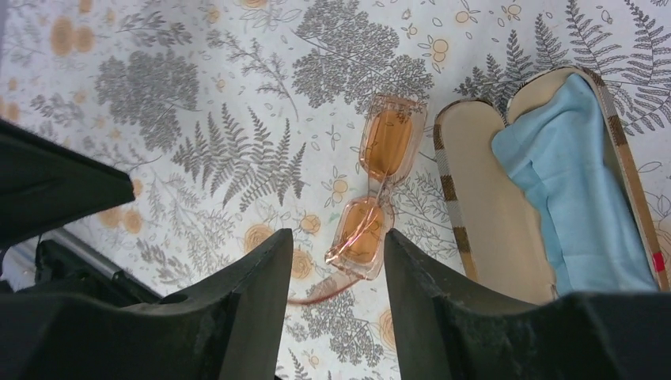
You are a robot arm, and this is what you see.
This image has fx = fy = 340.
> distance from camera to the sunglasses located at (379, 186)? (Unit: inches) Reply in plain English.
Along the camera's viewing axis, the sunglasses located at (379, 186) is 11.0 inches out.
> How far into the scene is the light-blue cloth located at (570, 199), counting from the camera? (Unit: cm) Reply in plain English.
The camera sees the light-blue cloth located at (570, 199) at a depth of 21.6 centimeters.
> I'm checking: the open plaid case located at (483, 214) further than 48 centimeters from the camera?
No
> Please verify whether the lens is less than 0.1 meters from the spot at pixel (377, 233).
No
